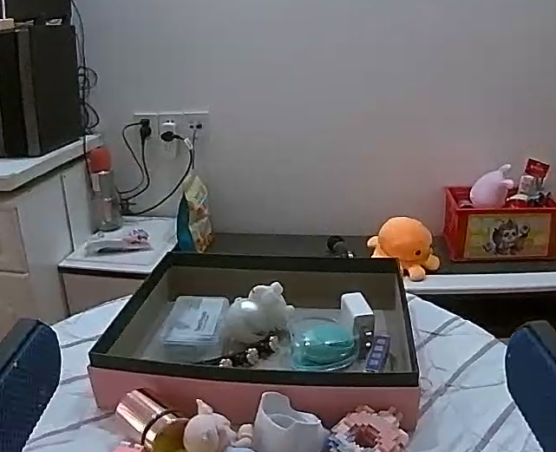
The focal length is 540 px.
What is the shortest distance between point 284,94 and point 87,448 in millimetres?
1323

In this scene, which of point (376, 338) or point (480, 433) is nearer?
point (480, 433)

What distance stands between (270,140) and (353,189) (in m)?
0.30

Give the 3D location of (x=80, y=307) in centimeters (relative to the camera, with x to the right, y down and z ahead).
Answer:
(-56.5, 24.2, 145.7)

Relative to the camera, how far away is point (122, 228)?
5.398 feet

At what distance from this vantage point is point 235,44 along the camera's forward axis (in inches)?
60.56

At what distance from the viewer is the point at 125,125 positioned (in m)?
1.66

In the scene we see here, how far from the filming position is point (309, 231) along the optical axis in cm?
170.5

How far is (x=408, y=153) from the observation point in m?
1.58

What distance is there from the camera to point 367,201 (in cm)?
165.0

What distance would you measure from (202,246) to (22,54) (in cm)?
76.5

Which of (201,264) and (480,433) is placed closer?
(480,433)

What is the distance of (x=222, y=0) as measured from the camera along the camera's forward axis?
1498 millimetres

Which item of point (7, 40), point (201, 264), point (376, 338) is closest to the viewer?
point (376, 338)

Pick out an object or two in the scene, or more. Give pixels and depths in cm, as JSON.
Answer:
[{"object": "pink box", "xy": [256, 391], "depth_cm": 41.8}, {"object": "rose-gold cylinder", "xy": [152, 419], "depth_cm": 38.5}, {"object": "low cabinet", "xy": [464, 274], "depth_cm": 137.7}, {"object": "white cup", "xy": [288, 443], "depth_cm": 36.5}, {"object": "pig doll", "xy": [223, 448], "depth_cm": 37.2}]

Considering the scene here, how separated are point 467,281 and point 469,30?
28.75 inches

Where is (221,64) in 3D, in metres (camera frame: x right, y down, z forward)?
(-0.172, -0.486, 1.563)

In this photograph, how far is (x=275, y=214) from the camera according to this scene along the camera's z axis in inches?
66.99
